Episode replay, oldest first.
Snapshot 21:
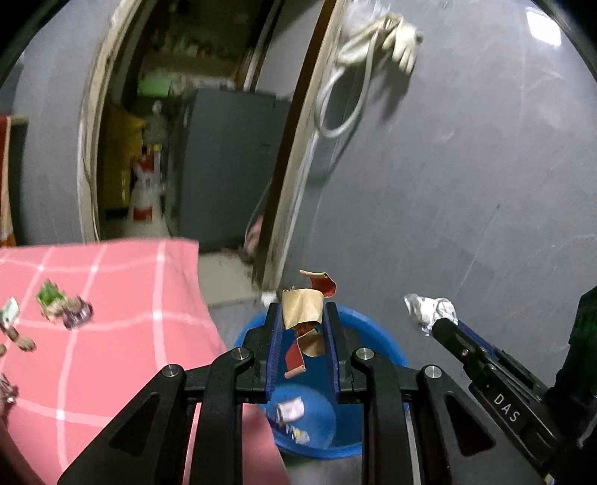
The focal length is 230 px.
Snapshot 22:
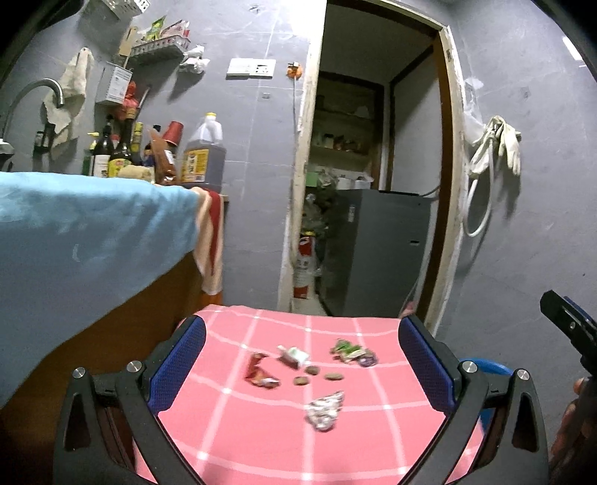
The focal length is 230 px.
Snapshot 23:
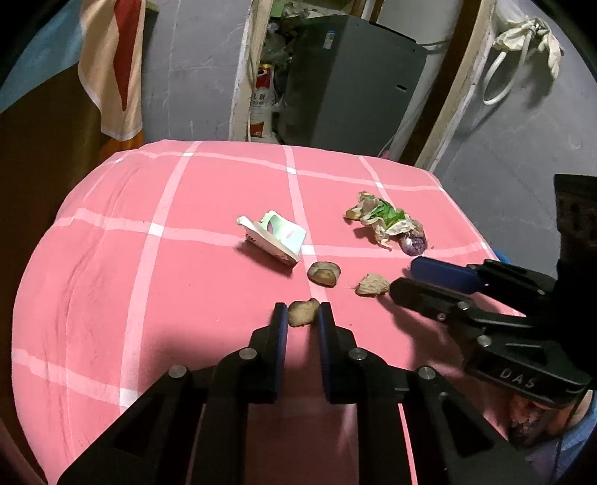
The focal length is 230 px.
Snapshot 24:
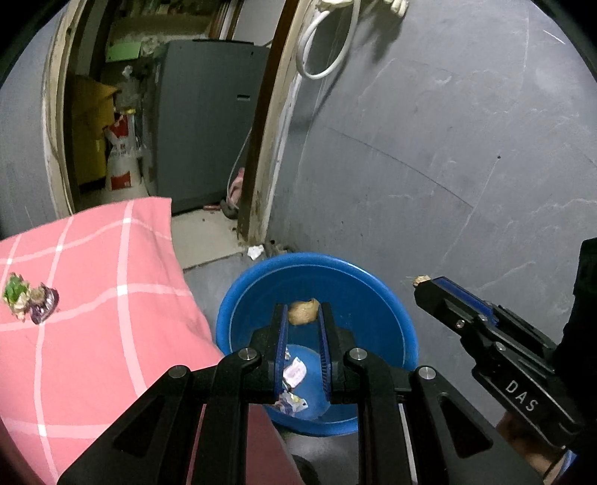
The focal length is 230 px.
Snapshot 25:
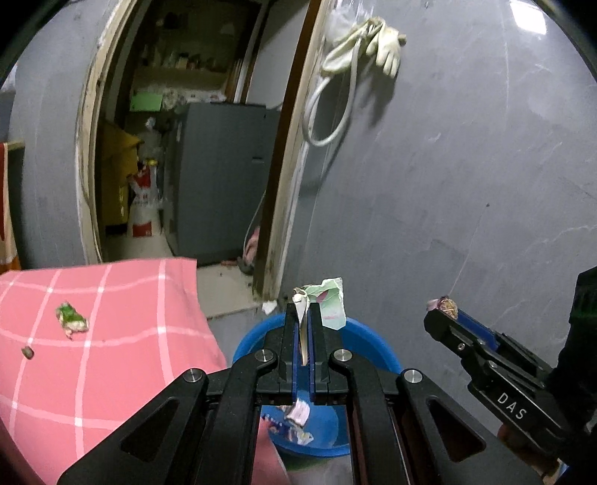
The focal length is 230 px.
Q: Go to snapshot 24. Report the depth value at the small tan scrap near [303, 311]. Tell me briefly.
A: Around 124mm.
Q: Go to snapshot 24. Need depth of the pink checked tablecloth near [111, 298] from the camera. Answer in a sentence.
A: I'd say 130mm.
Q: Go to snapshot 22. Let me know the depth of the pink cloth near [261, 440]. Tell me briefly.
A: About 182mm from the camera.
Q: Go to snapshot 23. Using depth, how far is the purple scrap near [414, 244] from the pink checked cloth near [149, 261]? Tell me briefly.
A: About 204mm, straight-line.
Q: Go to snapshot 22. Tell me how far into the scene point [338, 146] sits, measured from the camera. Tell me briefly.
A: Looks like 1953mm.
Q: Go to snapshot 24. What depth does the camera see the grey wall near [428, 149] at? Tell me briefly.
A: Roughly 462mm.
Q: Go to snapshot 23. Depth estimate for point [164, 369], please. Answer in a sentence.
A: Its depth is about 84mm.
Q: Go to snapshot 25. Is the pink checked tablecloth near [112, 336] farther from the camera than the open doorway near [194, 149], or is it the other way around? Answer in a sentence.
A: That's the open doorway.
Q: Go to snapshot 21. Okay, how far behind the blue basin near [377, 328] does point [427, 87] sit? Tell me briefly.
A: Around 91mm deeper.
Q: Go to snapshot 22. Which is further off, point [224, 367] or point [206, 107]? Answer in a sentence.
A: My answer is point [206, 107].
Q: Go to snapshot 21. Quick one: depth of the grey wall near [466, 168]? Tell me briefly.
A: Looks like 433mm.
